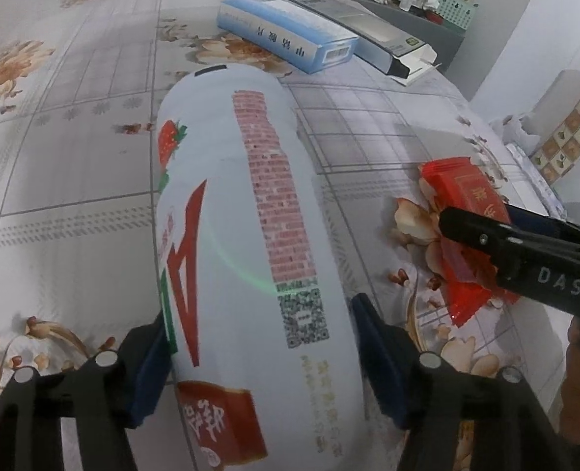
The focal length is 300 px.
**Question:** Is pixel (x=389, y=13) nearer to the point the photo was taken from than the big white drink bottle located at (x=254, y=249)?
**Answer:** No

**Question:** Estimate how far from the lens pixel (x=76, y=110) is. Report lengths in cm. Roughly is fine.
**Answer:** Close to 16 centimetres.

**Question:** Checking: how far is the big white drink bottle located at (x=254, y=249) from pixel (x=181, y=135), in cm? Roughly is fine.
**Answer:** About 5 centimetres.

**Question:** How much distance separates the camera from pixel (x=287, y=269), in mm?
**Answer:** It's about 82 millimetres away.

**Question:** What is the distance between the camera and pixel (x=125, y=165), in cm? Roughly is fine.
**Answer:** 15 centimetres or so.

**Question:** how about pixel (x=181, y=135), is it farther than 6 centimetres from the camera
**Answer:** Yes

